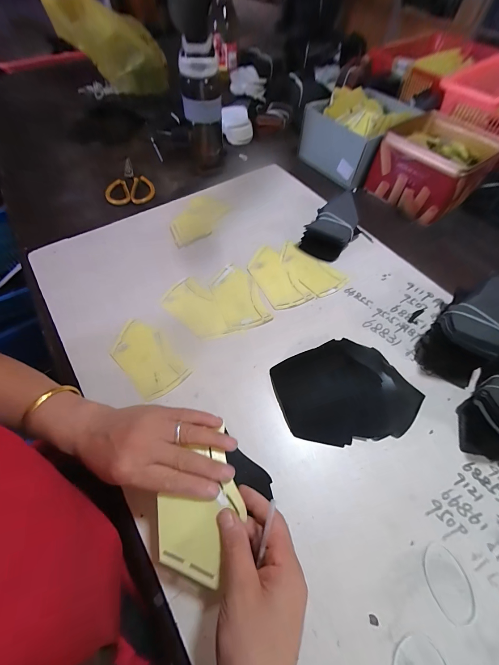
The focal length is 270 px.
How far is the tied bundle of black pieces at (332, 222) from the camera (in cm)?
52.3
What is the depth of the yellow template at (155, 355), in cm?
39.7
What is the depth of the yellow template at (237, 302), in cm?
46.3
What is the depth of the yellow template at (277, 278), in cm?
48.1
